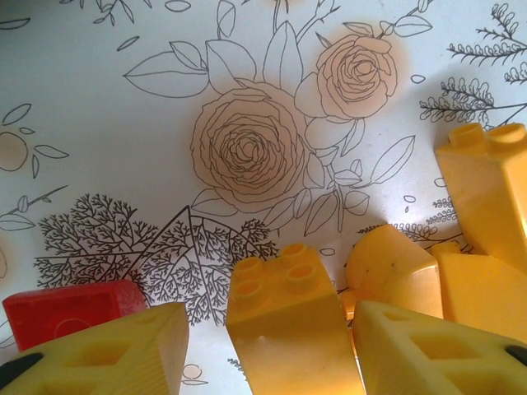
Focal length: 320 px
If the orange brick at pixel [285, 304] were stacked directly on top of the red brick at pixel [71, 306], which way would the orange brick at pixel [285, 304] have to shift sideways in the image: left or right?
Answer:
left
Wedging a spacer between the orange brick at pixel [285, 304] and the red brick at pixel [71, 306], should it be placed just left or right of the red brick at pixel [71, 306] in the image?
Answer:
right
